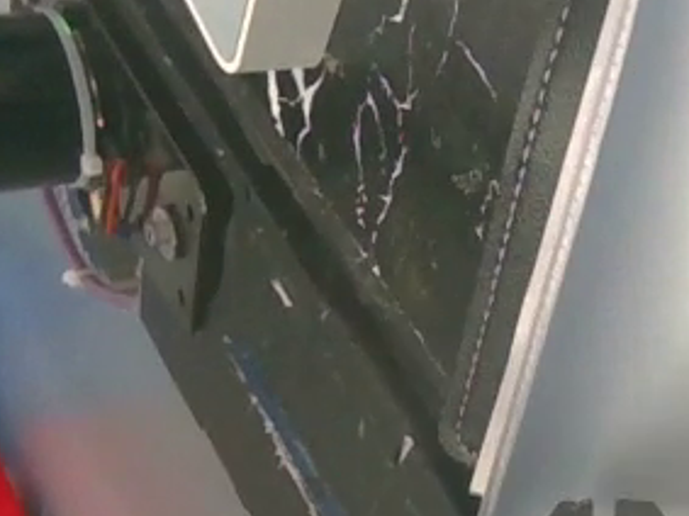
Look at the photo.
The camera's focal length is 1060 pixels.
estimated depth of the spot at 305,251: 33.2 cm
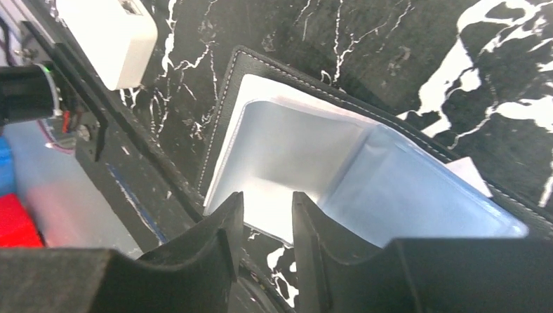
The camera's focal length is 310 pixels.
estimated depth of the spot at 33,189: 59.8 cm
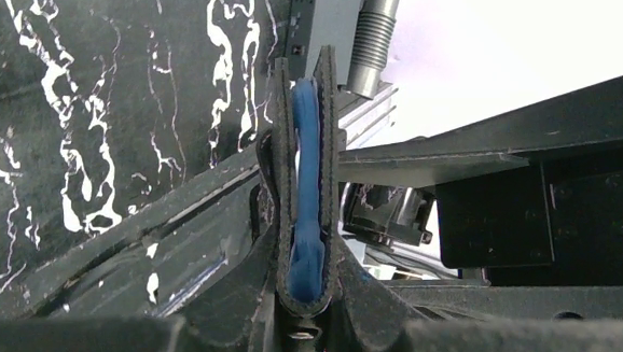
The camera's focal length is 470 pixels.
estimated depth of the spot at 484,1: 61.7 cm
